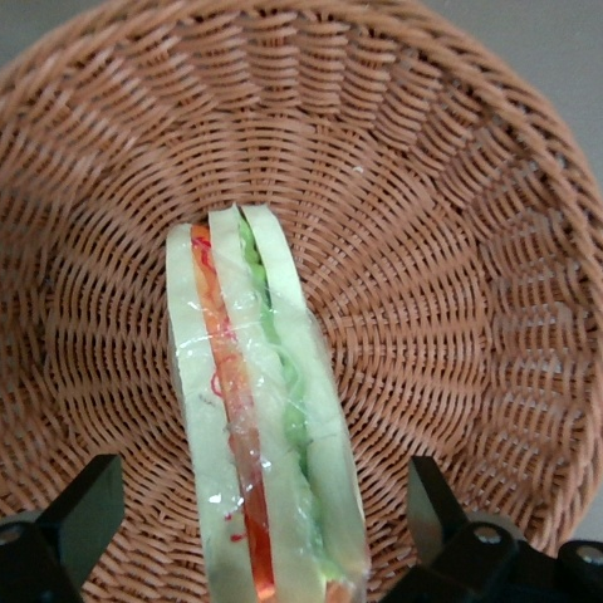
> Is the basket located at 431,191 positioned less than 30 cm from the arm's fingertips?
yep
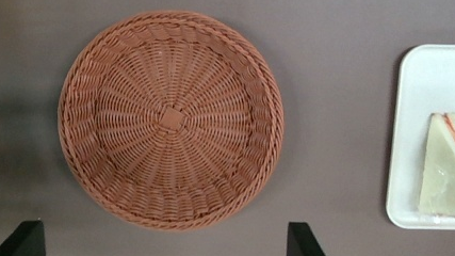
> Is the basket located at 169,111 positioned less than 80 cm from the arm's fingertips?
yep
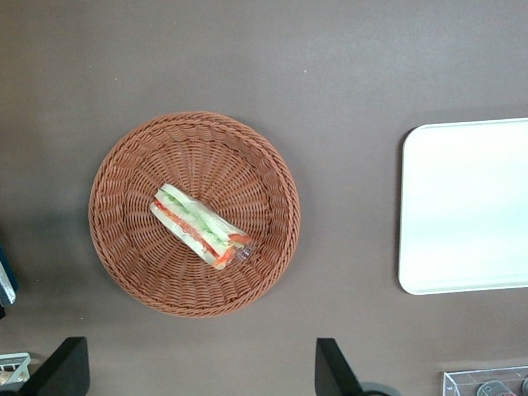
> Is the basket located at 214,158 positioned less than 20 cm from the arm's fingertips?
nope
